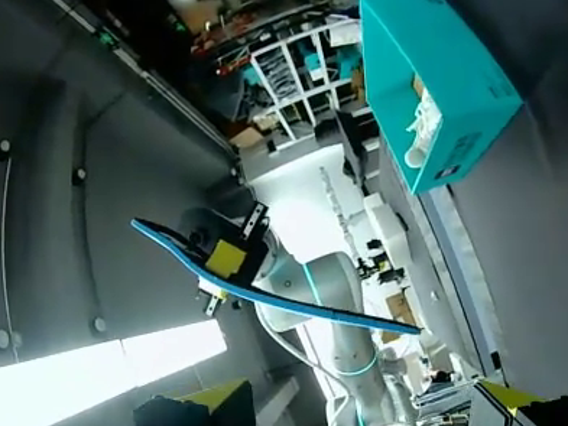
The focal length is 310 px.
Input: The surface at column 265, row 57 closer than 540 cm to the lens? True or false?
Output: true
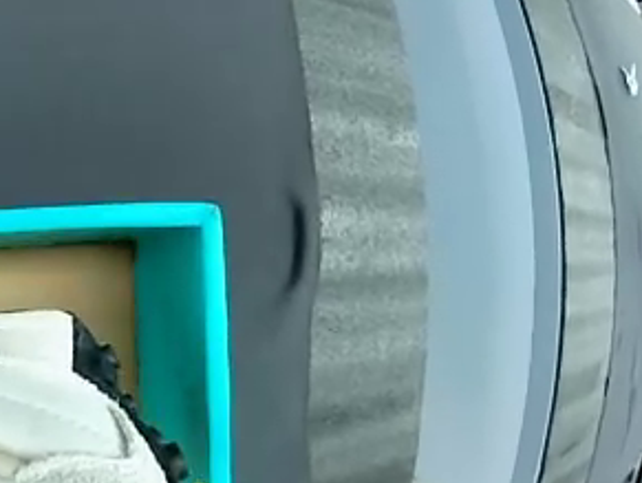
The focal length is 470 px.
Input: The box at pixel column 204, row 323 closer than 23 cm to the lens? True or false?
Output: true
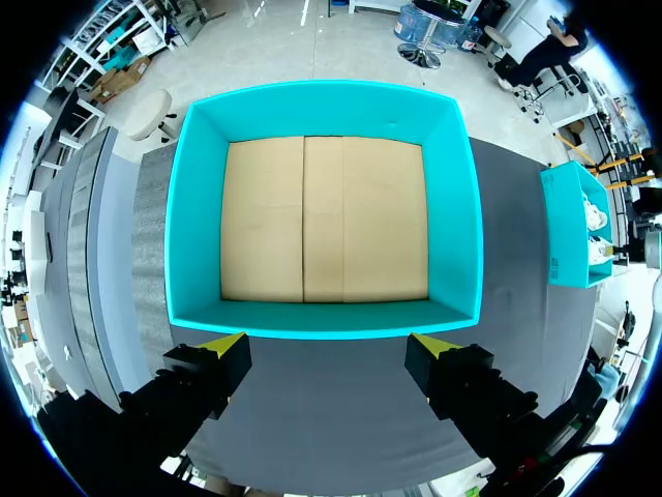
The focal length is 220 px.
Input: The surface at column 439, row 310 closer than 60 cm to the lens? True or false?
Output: true
